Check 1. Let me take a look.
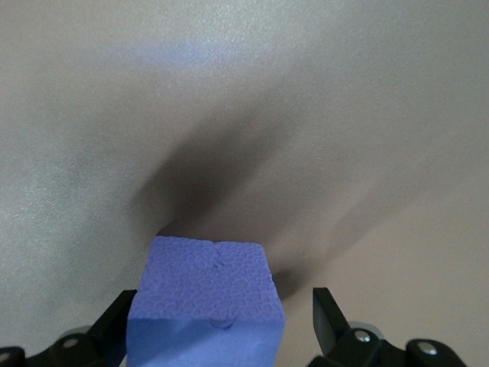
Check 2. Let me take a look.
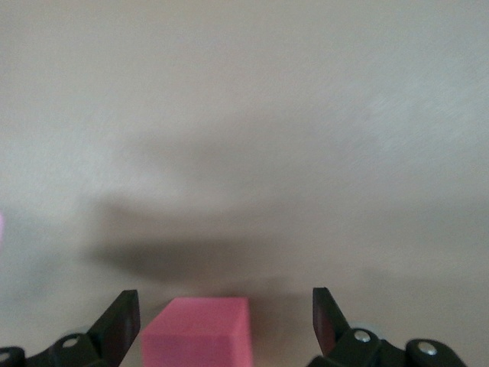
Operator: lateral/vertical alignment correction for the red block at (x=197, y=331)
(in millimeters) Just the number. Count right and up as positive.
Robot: [-16, -22]
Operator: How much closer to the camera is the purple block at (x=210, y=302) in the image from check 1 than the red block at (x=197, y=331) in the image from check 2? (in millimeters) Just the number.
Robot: 48
